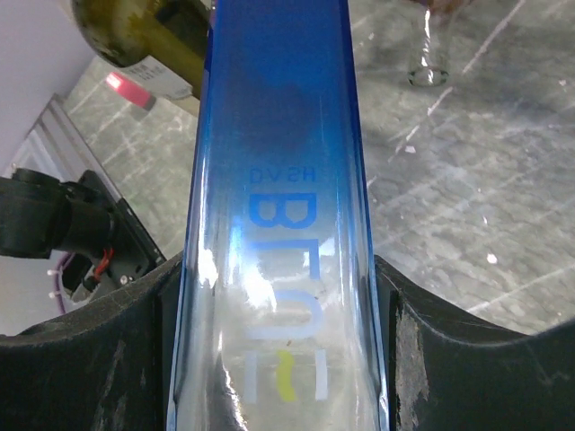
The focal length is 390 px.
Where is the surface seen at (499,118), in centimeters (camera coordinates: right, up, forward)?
(17.0, 7.7, 30.5)

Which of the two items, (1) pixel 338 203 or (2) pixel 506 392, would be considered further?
(1) pixel 338 203

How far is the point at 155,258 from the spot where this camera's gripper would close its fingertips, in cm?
34.3

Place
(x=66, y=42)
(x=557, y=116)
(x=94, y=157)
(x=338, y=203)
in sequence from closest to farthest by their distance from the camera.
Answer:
(x=338, y=203) → (x=557, y=116) → (x=94, y=157) → (x=66, y=42)

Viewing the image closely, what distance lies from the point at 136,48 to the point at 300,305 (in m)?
0.22

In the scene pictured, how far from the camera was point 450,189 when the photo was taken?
1.025ft

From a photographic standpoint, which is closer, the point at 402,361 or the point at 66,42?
the point at 402,361

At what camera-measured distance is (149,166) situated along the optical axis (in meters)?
0.50

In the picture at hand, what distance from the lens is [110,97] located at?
575mm

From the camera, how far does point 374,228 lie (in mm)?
337

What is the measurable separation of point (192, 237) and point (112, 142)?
490 millimetres

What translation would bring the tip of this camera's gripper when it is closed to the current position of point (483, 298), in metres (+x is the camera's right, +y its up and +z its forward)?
(0.147, -0.044, 0.135)

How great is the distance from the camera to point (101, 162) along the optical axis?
55.1 cm

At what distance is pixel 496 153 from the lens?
0.987 feet

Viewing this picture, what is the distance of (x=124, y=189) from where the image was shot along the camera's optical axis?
1.688 feet

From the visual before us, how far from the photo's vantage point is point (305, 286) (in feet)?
0.37

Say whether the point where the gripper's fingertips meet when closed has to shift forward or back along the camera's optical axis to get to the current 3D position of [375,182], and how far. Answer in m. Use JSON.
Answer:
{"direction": "forward", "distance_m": 0.196}

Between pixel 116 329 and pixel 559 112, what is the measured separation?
0.33 metres

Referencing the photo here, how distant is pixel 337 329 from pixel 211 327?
35 millimetres

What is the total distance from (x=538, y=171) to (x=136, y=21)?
299mm

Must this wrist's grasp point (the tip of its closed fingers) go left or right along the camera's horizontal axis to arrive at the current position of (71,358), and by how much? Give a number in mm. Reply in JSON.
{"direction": "left", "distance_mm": 35}

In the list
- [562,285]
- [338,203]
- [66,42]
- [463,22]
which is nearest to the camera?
[338,203]

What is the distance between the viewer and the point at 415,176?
0.33m

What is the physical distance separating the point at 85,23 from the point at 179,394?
0.24 metres

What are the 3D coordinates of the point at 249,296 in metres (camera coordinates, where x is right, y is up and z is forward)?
(-0.011, -0.023, 0.113)

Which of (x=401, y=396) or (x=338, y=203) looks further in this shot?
(x=338, y=203)

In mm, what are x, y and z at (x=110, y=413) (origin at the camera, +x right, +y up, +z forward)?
(-35, -40, 79)
